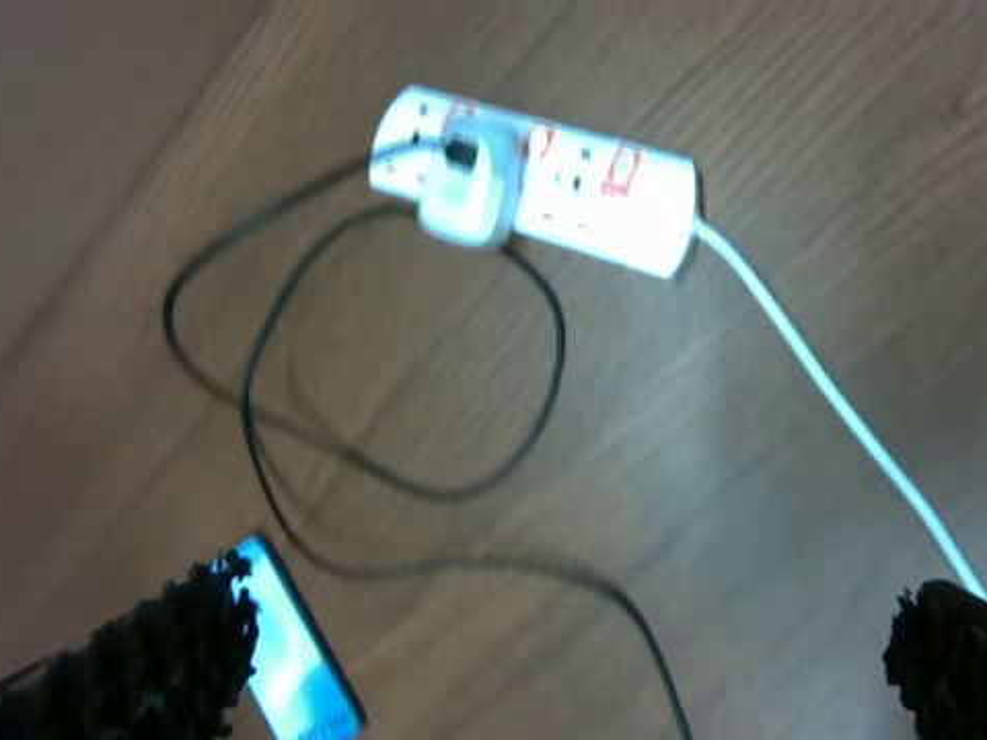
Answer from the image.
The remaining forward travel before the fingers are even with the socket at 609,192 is 12.3 inches.
